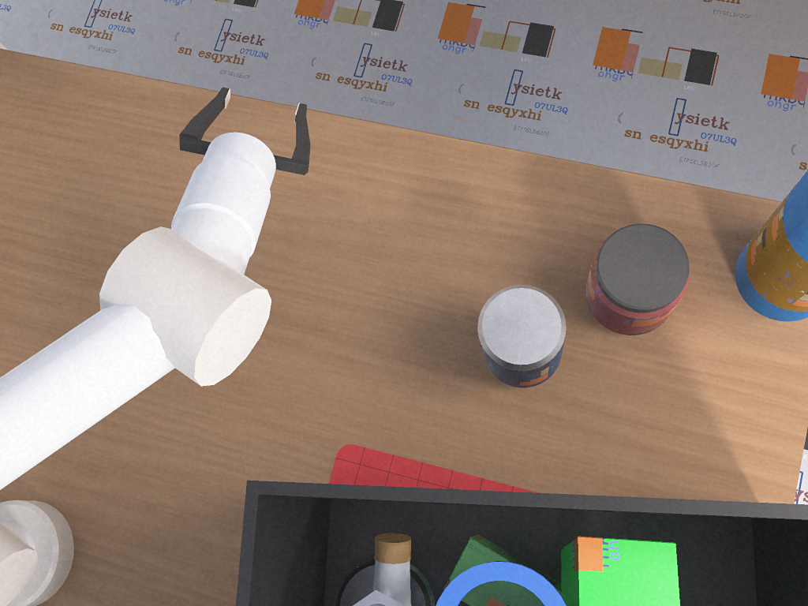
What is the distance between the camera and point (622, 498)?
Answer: 54 cm
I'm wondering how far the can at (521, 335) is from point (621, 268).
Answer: 11 cm
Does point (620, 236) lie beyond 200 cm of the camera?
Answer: no
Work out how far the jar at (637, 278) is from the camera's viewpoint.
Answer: 70 cm
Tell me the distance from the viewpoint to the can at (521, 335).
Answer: 69 cm
